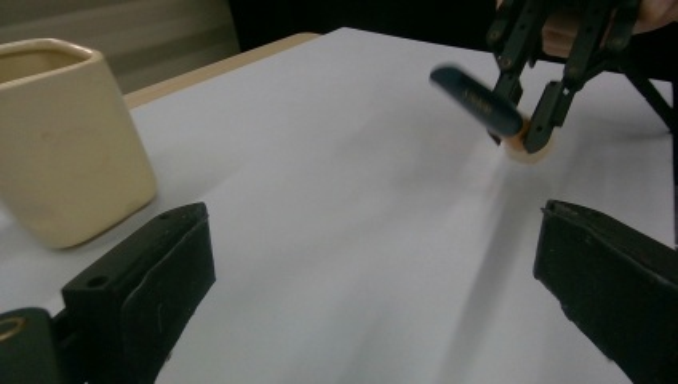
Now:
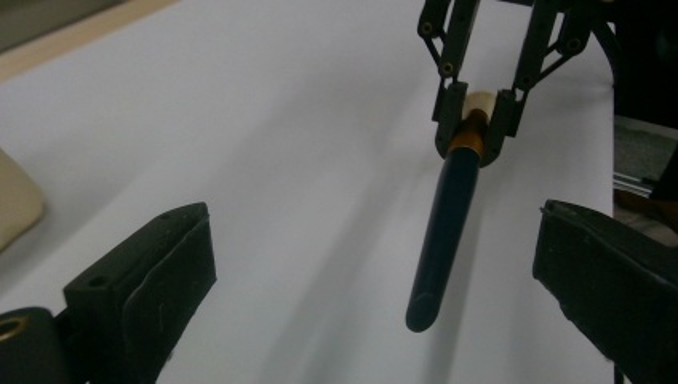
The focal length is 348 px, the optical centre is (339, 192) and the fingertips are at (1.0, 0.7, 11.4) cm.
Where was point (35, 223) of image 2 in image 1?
[148, 203]
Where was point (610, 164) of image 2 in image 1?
[671, 198]
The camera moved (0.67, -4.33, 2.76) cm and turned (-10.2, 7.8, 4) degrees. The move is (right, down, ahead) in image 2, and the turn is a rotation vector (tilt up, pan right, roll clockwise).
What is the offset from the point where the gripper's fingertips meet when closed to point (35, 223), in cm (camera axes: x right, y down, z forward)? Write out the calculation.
In image 1: (148, 203)
Lens distortion: small
Corrected for the turn = (148, 203) rotated by (10.2, -7.8, -4) degrees = (78, 155)
Parallax in y = 155 - 223 = -68 px
Pixels from centre = 155 - 192 = -37 px
Depth = (focal length * move down - pixels from centre * move ahead) / parallax = (348 * (-4.33) - (-37) * 2.76) / (-68) = (-1506.84 - (-102.12)) / (-68) = -1404.72 / (-68) = 20.7 cm
Right of the camera ~ -18.3 cm
Down from the camera ~ 1.9 cm
Offset = (right, down, depth) - fingertips = (-18.3, 1.9, 20.7) - (1.0, 0.7, 11.4) = (-19.3, 1.2, 9.3) cm
If I closed now, would that point be between the fingertips? no
